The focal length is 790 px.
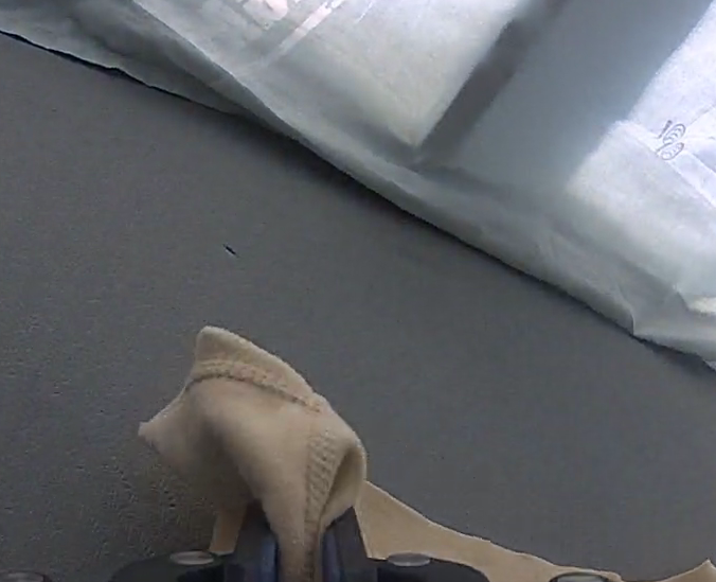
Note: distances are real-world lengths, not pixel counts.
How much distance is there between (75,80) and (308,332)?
142 mm

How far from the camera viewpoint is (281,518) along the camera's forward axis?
0.405 feet

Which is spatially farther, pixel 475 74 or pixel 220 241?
pixel 475 74

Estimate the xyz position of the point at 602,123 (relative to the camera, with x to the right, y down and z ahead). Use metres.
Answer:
(0.112, -0.077, 0.345)

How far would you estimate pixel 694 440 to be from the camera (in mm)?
348

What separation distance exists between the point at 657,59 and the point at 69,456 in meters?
0.28

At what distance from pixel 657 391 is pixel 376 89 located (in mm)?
191

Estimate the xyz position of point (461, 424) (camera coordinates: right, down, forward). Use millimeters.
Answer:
(37, 47, 276)

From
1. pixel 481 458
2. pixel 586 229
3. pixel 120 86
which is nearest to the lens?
pixel 481 458

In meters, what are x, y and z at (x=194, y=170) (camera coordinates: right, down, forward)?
(-0.062, -0.046, 0.296)

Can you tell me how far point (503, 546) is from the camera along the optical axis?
0.25 meters

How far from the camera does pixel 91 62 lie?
31.0cm

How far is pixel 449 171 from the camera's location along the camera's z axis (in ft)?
1.16

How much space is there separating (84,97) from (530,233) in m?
0.20

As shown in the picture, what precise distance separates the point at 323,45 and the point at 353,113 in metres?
0.03

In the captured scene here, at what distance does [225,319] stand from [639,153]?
0.720 feet

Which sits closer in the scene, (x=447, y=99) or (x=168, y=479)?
(x=168, y=479)

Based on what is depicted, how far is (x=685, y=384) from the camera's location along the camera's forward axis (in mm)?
375

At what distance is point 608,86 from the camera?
1.081 feet

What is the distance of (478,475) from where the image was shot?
0.26 meters

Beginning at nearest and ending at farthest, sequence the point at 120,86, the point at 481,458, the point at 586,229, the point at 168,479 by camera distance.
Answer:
1. the point at 168,479
2. the point at 481,458
3. the point at 120,86
4. the point at 586,229

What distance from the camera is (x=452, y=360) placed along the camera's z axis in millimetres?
296

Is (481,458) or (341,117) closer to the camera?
(481,458)
